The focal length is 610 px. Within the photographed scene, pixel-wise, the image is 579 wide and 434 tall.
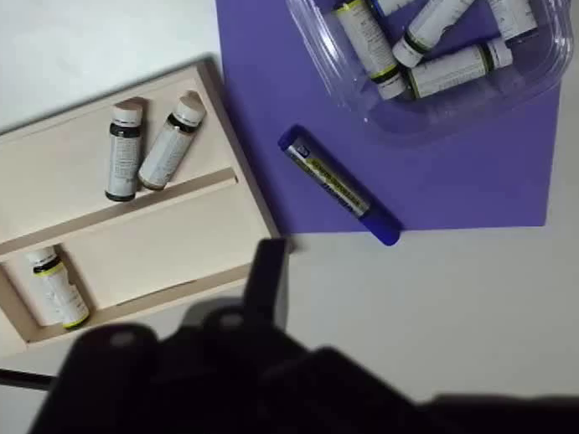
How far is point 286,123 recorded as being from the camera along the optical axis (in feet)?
1.601

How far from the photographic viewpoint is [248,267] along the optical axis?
0.537m

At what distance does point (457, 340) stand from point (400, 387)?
2.98 inches

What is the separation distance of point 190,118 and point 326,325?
22.7 centimetres

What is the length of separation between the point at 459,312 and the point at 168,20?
351 millimetres

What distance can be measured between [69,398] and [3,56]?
0.458 meters

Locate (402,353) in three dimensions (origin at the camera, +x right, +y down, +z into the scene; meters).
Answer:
(0.107, 0.128, 0.577)

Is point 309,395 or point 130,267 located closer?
point 309,395

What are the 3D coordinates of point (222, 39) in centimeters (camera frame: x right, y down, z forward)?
(-5.0, -13.4, 46.6)

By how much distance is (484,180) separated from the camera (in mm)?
494

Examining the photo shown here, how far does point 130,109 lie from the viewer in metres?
0.478

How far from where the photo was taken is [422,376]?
23.13 inches

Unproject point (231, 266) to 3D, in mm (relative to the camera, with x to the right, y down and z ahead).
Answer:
(-50, 43, 546)

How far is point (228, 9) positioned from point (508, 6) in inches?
7.91

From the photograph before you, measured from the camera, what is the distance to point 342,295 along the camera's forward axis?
1.819 feet

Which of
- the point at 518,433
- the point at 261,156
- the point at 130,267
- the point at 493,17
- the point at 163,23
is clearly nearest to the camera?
the point at 518,433

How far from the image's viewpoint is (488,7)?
1.409 feet

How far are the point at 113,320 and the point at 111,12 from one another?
10.29 inches

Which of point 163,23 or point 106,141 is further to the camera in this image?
point 106,141

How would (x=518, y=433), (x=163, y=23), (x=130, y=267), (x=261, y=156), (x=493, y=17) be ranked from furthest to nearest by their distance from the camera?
(x=130, y=267)
(x=261, y=156)
(x=163, y=23)
(x=493, y=17)
(x=518, y=433)

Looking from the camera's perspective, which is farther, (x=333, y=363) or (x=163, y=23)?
(x=163, y=23)

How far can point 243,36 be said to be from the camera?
463 millimetres

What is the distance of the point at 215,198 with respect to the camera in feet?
1.706
